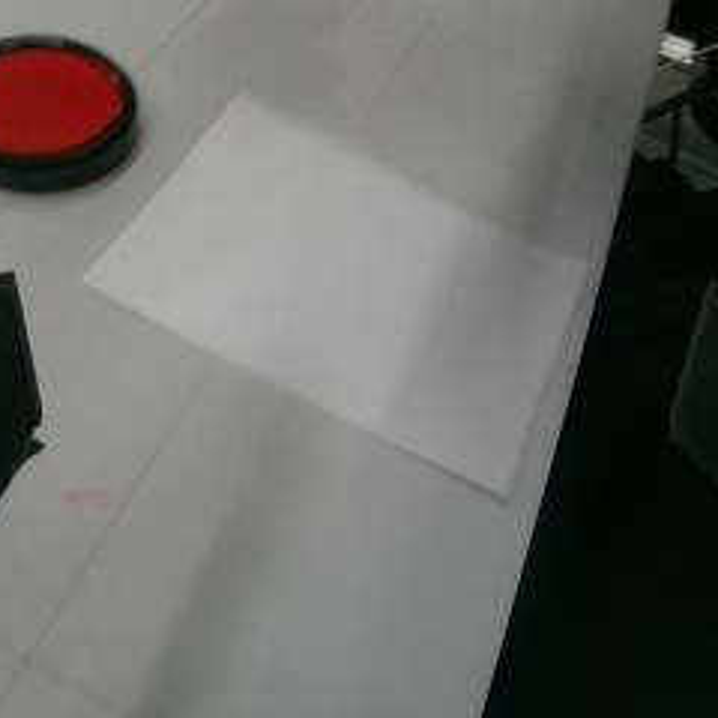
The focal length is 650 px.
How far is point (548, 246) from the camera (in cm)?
24.7
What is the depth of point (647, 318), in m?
0.254
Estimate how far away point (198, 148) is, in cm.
24.6
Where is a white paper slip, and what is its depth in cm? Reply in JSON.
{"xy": [393, 306], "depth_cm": 22.3}
